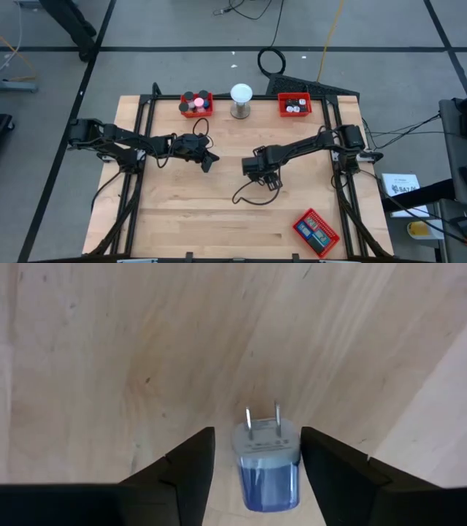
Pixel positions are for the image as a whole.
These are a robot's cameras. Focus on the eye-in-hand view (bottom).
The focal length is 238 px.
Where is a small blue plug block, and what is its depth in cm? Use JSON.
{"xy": [268, 464], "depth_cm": 9.9}
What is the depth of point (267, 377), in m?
0.117
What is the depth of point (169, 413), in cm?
12.0
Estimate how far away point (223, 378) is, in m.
0.115
